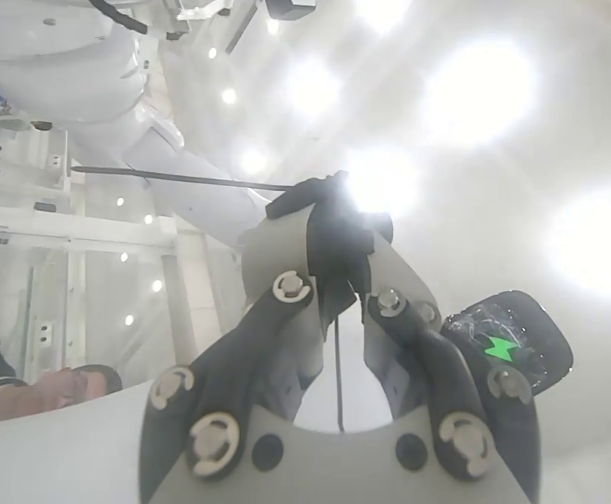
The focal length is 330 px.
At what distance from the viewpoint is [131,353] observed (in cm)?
562.7

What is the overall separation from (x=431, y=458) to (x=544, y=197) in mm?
4901

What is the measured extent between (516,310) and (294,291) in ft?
1.851

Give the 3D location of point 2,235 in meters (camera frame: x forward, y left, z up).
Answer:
(5.238, 4.124, 0.302)

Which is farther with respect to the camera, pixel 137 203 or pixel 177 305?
pixel 137 203

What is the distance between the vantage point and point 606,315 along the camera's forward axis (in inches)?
138.66

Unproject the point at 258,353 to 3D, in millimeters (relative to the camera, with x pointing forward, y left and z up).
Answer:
(80, 10, -22)

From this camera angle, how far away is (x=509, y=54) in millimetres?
3942

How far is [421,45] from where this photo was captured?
179.19 inches

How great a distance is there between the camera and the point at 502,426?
0.066 meters

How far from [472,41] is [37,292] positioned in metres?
7.295

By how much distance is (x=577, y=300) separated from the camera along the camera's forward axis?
366.8cm

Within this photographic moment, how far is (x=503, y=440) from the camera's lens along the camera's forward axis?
0.213 feet

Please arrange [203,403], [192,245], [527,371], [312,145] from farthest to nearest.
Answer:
[192,245]
[312,145]
[527,371]
[203,403]

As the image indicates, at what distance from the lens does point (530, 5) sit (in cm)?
377.7

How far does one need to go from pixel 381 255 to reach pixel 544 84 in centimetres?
526.7

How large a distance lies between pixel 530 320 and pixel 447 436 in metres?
0.573

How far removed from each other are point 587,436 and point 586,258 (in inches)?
79.22

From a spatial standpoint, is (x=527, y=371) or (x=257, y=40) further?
(x=257, y=40)

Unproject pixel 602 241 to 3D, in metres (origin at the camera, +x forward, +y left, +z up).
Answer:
(3.531, -3.554, 0.131)

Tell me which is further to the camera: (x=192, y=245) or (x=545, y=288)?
(x=192, y=245)

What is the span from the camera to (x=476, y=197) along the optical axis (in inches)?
166.91

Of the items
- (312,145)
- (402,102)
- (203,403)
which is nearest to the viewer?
(203,403)
